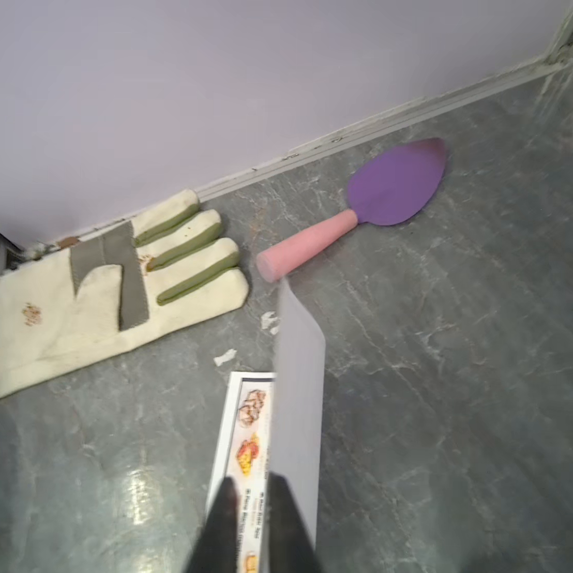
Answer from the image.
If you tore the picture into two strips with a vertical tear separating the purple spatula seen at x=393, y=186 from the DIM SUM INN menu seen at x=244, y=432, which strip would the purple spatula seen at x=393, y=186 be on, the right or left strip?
Right.
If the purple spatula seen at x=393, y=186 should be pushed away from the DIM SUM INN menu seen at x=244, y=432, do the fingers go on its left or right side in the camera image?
Left.
